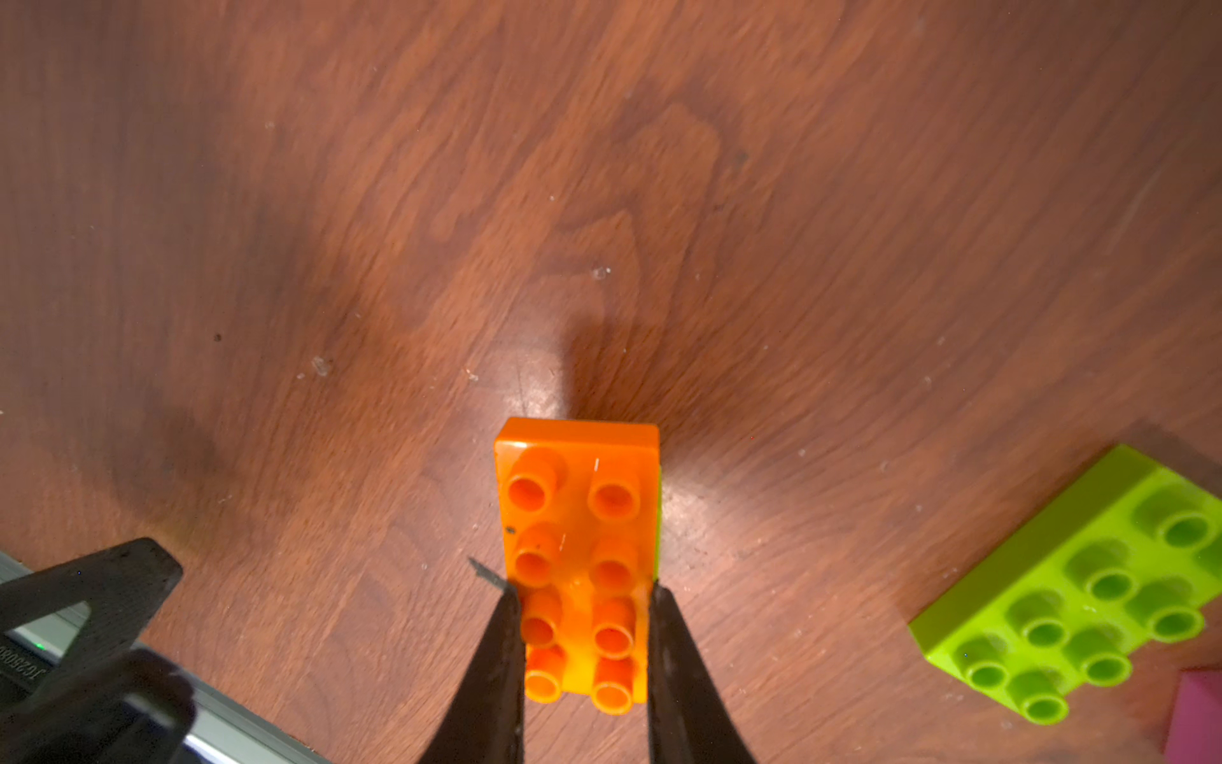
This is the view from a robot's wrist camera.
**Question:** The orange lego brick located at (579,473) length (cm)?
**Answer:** close to 6.1 centimeters

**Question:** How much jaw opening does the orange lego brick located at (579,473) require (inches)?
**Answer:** It measures about 1.2 inches.

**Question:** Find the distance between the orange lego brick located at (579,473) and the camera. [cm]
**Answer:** Maybe 8.5 centimeters.

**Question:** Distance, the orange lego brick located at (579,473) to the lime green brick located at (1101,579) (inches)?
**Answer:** roughly 4.5 inches

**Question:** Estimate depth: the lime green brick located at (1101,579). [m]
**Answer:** That's 0.091 meters.

